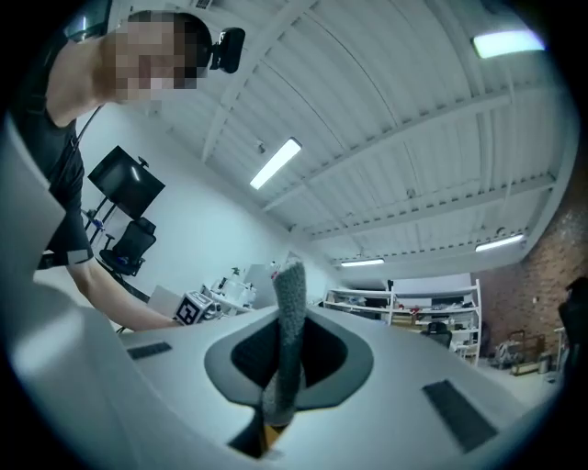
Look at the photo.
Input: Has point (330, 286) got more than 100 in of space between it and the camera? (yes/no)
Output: yes
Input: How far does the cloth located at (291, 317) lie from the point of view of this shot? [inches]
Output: 3 in, roughly.
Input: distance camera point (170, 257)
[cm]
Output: Somewhere near 185 cm.
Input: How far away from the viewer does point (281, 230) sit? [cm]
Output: 340 cm.
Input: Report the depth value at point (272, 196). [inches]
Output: Estimated at 117 in.
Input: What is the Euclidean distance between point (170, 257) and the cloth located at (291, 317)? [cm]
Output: The distance is about 274 cm.
